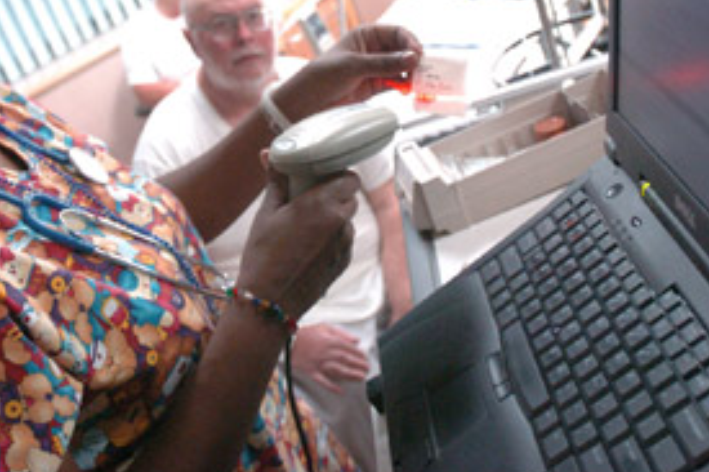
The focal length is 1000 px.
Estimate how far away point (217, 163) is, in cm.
100.2
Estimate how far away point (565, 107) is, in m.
1.027
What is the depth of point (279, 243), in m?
0.735
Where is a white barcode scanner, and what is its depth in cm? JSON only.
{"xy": [331, 143], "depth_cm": 75.8}
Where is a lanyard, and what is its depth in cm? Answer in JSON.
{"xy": [16, 197], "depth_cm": 72.6}
